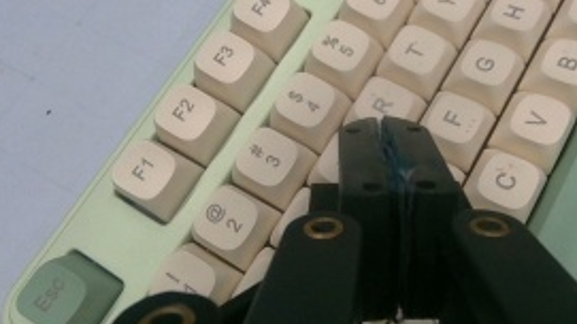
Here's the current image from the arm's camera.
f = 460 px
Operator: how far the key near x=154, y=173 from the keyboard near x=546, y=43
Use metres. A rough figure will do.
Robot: about 0.11 metres
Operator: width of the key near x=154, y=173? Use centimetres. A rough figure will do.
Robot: about 2 centimetres
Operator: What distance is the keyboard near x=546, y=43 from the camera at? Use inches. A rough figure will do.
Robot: about 5 inches
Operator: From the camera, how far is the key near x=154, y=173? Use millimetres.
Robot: about 121 millimetres
